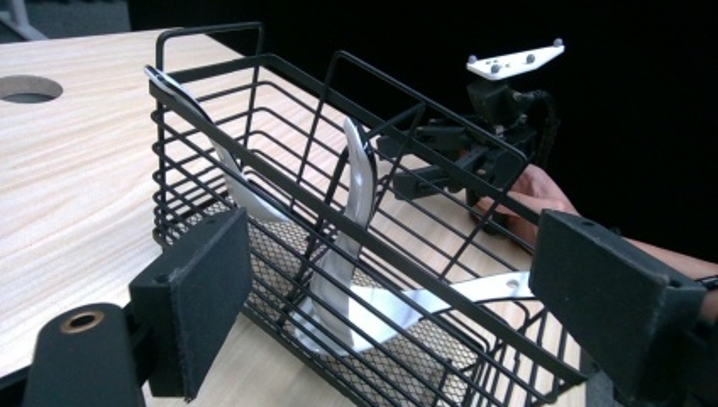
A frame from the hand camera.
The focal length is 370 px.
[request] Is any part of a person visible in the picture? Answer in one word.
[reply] Yes
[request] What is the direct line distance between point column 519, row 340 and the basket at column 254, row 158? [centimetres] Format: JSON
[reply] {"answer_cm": 11.2}
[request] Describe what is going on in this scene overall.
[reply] A black wire basket holding several white, long-handled utensils sits on a light wood-grain table. Dark gripper jaws reach in from the near edges, and on the far side a person's hand is by another black gripper-like device topped with a white plate bearing small grey balls. The background behind the table is mostly black.
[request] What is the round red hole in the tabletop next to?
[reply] The hole isn't red; it's dark brownish-grey, near the table's left edge.
